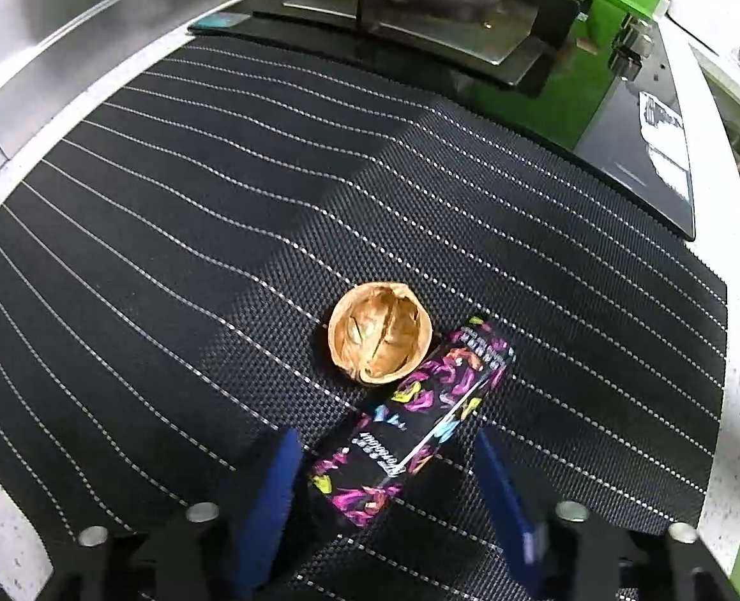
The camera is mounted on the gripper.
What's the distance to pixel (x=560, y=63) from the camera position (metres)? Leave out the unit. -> 0.251
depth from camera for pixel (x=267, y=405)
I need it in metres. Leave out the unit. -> 0.127
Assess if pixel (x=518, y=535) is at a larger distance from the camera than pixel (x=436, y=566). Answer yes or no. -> no
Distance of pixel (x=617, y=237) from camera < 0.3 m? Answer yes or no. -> yes
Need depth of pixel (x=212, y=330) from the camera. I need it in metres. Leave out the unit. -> 0.138
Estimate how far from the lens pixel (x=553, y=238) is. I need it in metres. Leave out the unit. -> 0.170
